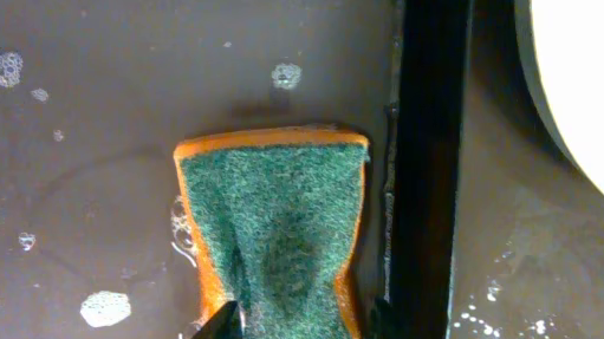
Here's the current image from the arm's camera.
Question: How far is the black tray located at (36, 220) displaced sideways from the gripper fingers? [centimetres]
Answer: 8.5 cm left

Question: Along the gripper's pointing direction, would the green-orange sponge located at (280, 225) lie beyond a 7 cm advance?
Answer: No

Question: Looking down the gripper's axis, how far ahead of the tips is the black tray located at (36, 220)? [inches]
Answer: Roughly 1.2 in

